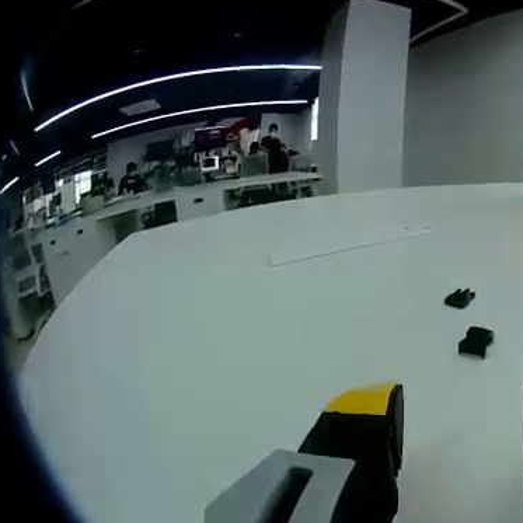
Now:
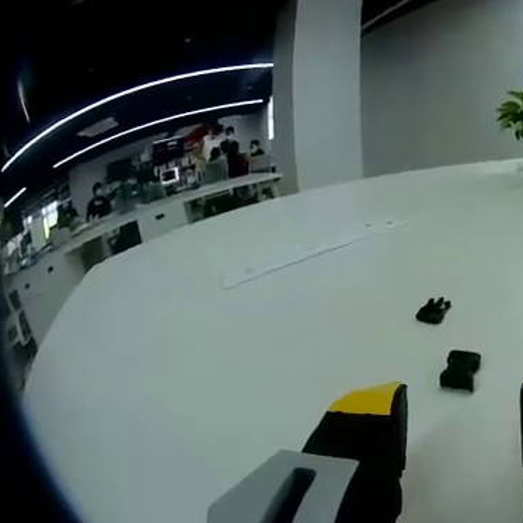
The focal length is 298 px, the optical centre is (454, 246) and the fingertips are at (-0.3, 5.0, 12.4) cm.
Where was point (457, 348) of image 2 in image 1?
[475, 325]
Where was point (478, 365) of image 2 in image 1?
[491, 340]
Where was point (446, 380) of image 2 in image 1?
[464, 347]
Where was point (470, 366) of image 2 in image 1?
[485, 340]
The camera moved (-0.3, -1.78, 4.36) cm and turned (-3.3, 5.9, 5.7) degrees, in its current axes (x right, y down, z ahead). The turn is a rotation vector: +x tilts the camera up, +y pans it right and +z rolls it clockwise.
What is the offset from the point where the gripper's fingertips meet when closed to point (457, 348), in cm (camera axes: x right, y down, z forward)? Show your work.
In image 1: (475, 325)
Lens distortion: small
With the camera's turn undone = (475, 325) rotated by (3.3, -5.9, -5.7) degrees = (451, 306)
Disparity in y = 306 − 348 = -42 px
Pixels from centre = 306 − 246 = 60 px
Depth = (focal length × move down − pixels from centre × move ahead) ÷ disparity = (298 × (-1.78) − 60 × 4.36) ÷ (-42) = (-530.44 − 261.6) ÷ (-42) = -792.04 ÷ (-42) = 18.9 cm
Right of the camera ≈ 0.2 cm
Down from the camera ≈ 6.8 cm
From the fingertips = (right, down, depth) − fingertips = (0.2, 6.8, 18.9) − (-0.3, 5.0, 12.4) = (0.5, 1.8, 6.5) cm
Between the fingers? no
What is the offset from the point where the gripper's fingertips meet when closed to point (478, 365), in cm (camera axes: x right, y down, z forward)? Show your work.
In image 1: (491, 340)
Lens distortion: small
With the camera's turn undone = (491, 340) rotated by (3.3, -5.9, -5.7) degrees = (468, 318)
Disparity in y = 318 − 365 = -47 px
Pixels from centre = 318 − 246 = 72 px
Depth = (focal length × move down − pixels from centre × move ahead) ÷ disparity = (298 × (-1.78) − 72 × 4.36) ÷ (-47) = (-530.44 − 313.92) ÷ (-47) = -844.36 ÷ (-47) = 18.0 cm
Right of the camera ≈ 1.6 cm
Down from the camera ≈ 7.6 cm
From the fingertips = (right, down, depth) − fingertips = (1.6, 7.6, 18.0) − (-0.3, 5.0, 12.4) = (1.9, 2.6, 5.6) cm
Between the fingers? no
